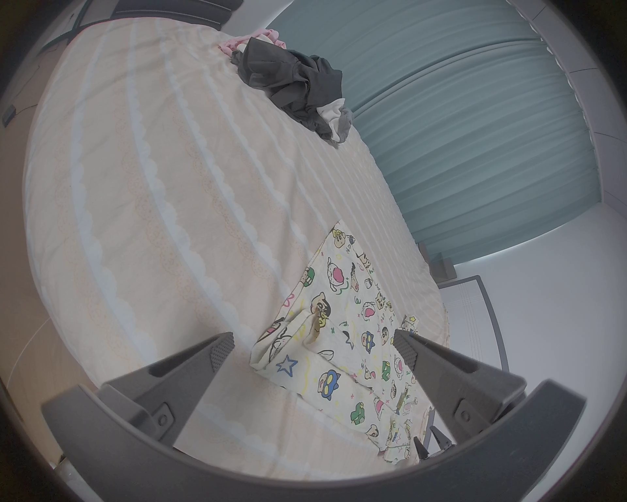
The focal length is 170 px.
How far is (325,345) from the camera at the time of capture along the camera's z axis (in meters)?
0.166

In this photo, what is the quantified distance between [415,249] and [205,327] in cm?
129.6

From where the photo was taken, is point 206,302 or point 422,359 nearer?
point 422,359

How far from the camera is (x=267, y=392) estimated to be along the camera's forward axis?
14.3 centimetres

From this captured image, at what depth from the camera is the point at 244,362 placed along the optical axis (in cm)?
14.1

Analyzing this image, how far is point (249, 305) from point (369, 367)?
0.274 meters

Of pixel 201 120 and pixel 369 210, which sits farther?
pixel 369 210

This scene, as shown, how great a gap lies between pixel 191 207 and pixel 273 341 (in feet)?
0.534

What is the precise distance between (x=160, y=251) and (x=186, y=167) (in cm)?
10.3

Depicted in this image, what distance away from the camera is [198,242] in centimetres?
14.8

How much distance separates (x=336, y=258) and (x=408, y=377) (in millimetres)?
451

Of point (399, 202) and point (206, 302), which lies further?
point (399, 202)

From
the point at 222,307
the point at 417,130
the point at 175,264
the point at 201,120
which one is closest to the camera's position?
the point at 175,264

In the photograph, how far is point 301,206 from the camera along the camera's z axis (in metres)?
0.290

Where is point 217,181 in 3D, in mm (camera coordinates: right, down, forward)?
(-117, -86, 182)

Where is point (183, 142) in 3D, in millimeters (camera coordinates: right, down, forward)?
(-160, -135, 155)

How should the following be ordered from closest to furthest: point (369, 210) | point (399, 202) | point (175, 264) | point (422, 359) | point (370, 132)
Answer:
point (422, 359)
point (175, 264)
point (369, 210)
point (370, 132)
point (399, 202)

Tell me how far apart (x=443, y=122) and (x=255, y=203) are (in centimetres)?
162.7

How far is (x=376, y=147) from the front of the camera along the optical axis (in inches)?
50.49

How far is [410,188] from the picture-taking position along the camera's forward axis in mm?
1329

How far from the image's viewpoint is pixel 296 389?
0.156 meters

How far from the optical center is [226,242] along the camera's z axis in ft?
0.565

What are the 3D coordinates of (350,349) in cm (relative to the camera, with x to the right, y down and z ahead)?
(4.8, 12.7, 19.7)
